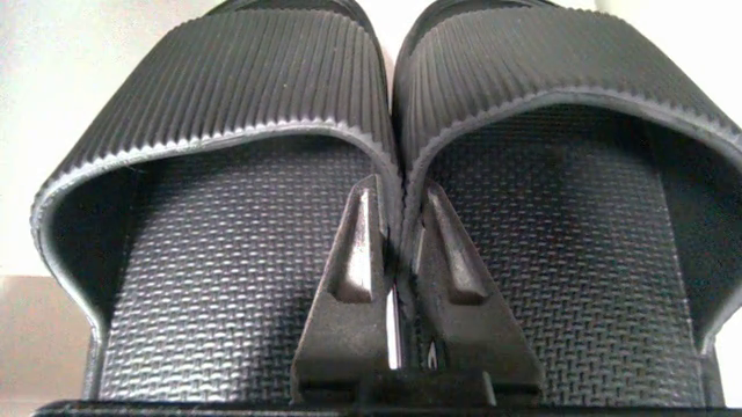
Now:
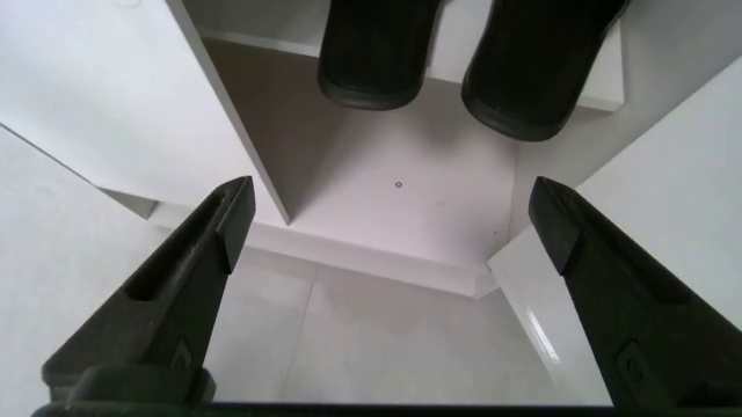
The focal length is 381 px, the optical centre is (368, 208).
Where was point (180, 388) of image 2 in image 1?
on the gripper
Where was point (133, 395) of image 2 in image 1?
on the gripper
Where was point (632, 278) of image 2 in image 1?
on the gripper
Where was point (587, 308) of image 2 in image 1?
on the gripper
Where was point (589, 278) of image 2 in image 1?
on the gripper
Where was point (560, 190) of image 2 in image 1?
on the gripper
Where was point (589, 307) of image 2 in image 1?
on the gripper
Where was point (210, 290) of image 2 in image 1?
on the gripper
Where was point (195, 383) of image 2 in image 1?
on the gripper
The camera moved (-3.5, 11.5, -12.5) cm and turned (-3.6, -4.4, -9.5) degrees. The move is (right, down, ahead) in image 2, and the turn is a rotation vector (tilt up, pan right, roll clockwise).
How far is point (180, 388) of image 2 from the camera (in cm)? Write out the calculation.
In image 1: it moves with the camera, so can't triangulate
Depth by eye ≈ 5.9 cm
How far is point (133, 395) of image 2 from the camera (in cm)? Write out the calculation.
In image 1: it moves with the camera, so can't triangulate
Depth by eye ≈ 5.7 cm
